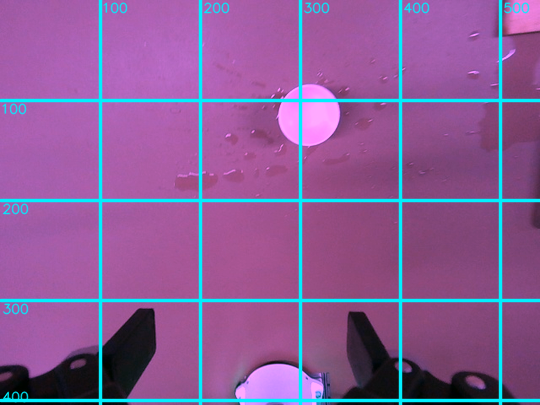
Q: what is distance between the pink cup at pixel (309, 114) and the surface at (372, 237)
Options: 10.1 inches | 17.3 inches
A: 10.1 inches
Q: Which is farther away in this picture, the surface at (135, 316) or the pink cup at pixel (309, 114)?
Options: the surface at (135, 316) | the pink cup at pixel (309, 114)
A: the pink cup at pixel (309, 114)
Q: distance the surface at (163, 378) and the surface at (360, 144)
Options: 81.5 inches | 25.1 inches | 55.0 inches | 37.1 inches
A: 25.1 inches
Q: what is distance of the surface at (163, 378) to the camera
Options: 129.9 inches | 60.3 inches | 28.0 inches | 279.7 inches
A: 28.0 inches
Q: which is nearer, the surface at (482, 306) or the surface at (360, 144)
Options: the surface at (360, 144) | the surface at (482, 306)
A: the surface at (360, 144)
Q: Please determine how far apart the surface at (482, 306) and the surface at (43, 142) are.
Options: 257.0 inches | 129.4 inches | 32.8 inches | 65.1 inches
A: 32.8 inches
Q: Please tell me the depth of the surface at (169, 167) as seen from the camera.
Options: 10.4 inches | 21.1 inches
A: 21.1 inches
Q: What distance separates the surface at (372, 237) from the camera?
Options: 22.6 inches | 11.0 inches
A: 22.6 inches
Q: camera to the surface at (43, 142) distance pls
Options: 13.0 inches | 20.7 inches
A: 20.7 inches
